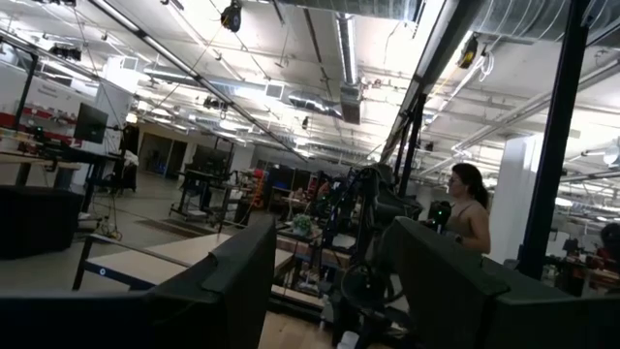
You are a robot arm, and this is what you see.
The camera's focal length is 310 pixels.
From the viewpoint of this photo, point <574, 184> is 447 centimetres away.
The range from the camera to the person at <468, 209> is 195 centimetres.
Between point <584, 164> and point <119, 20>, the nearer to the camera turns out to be point <119, 20>.
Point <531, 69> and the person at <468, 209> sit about 214 centimetres from each other.
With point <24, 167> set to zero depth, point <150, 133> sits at 191 centimetres.
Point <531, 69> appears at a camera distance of 313 centimetres.
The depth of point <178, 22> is 370 centimetres.
